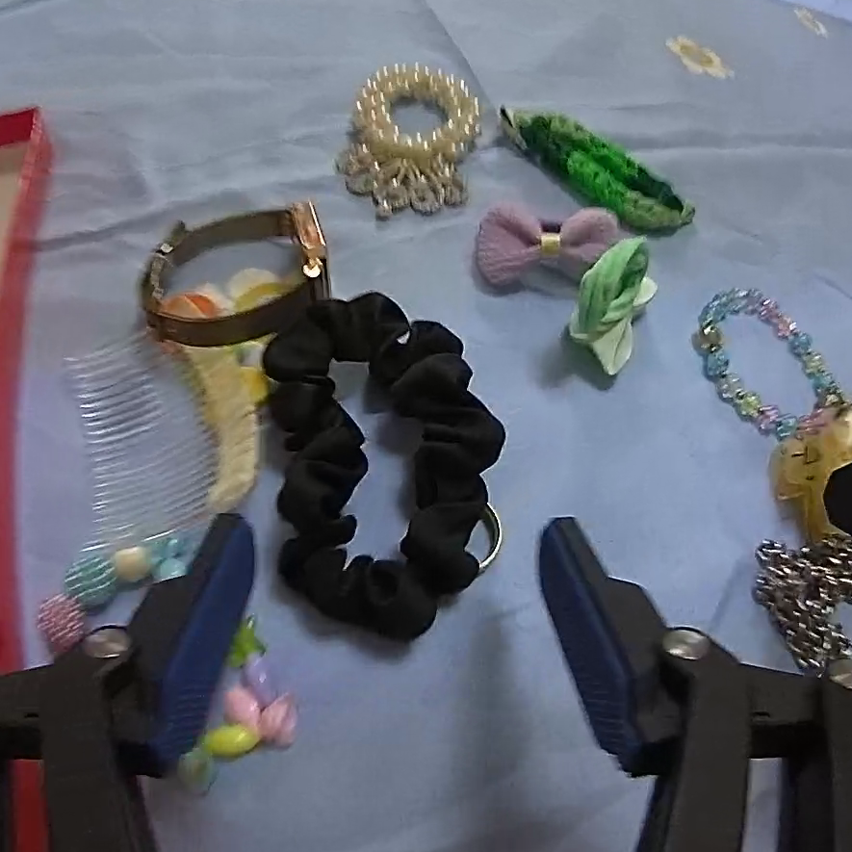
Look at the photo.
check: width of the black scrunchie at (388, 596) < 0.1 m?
yes
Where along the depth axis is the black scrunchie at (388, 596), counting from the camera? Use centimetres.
13.0 cm
